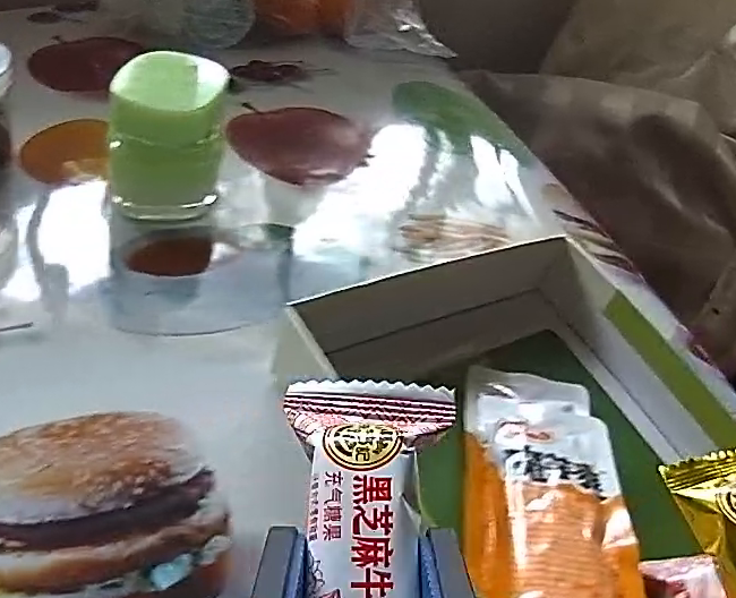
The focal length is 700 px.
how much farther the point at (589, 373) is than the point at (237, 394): 0.050 meters
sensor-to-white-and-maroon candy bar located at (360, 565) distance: 0.106 meters
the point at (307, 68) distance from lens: 0.458 meters
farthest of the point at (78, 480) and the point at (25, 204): the point at (25, 204)
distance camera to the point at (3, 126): 0.301 meters
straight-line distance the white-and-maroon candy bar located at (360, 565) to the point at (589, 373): 0.222 meters
